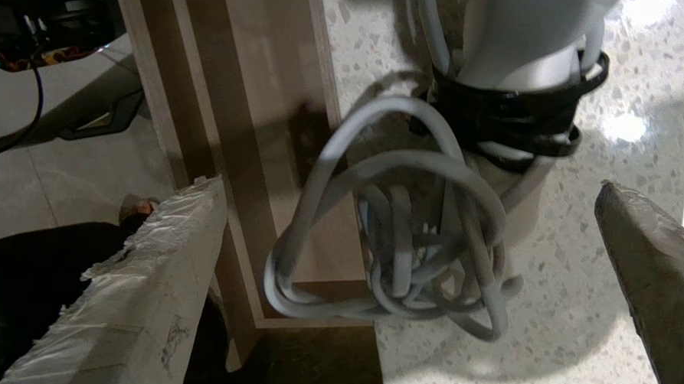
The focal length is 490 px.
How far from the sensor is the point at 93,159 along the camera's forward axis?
117.4cm

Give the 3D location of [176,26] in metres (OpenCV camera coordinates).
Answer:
(-0.210, -0.211, 0.661)

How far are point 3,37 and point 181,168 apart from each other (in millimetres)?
569

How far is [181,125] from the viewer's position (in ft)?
2.171

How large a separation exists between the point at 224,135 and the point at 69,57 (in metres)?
0.337

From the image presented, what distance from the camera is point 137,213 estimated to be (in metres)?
1.170

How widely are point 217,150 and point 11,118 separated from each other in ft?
1.414

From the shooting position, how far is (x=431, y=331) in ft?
0.747

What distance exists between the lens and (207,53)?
0.722 metres

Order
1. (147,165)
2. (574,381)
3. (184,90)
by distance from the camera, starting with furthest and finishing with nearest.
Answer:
(147,165)
(184,90)
(574,381)

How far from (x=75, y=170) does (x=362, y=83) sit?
3.782ft

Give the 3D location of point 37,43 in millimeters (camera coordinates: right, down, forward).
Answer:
(-535, -260, 921)

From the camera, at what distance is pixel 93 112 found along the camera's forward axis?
91.4 centimetres

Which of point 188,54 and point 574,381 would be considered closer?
point 574,381

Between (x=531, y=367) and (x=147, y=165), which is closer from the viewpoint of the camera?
(x=531, y=367)

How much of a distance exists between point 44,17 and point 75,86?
13.4cm

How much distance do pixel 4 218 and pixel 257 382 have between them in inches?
33.68

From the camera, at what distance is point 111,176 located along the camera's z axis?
1182mm

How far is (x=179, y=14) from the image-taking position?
2.192 feet

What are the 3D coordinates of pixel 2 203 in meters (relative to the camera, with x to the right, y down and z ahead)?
(-0.826, 0.031, 1.254)

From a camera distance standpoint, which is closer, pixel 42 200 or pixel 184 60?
pixel 184 60

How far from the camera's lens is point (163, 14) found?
640 millimetres

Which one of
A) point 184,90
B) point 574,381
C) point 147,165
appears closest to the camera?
point 574,381
